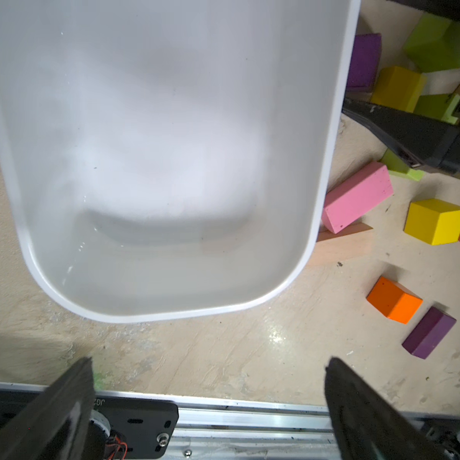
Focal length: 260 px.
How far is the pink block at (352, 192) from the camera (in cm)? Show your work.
True span ≈ 3.2 cm
Edges: (345, 181), (366, 212)
Span in pixels = √((366 - 345)² + (212 - 181)²) = 37 px
Distance = focal length · true span / span in pixels = 260 · 3.2 / 37 = 22.5 cm
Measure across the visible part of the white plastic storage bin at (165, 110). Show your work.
True span ≈ 16.3 cm
Edges: (0, 161), (330, 161)
Span in pixels = 330 - 0 = 330 px
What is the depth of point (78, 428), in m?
0.08
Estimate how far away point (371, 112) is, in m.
0.17
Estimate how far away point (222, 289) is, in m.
0.17
